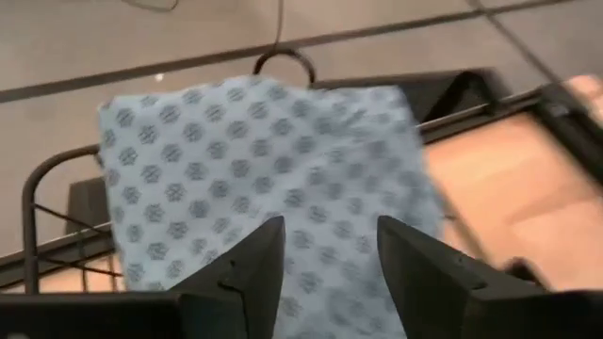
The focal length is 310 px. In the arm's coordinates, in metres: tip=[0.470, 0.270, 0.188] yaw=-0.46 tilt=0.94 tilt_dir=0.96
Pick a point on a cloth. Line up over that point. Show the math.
Cloth: at (264, 161)
Spot straight below the gripper: (295, 279)
Error right in the picture ≈ -0.023 m
Error up in the picture ≈ 0.064 m
Picture right, in the arm's axes = (cos(yaw), sin(yaw)) = (cos(-0.46), sin(-0.46)) = (0.896, -0.444)
Picture up, in the arm's axes = (-sin(yaw), cos(yaw)) = (0.444, 0.896)
Move = error right × picture right + error up × picture up = -0.023 × (0.896, -0.444) + 0.064 × (0.444, 0.896) = (0.008, 0.068) m
Target = tip + move = (0.470, 0.270) + (0.008, 0.068) = (0.478, 0.338) m
Distance to move = √(0.008² + 0.068²) = 0.068 m
Already lined up (within 0.02 m)? 0.068 ≥ 0.02, so no
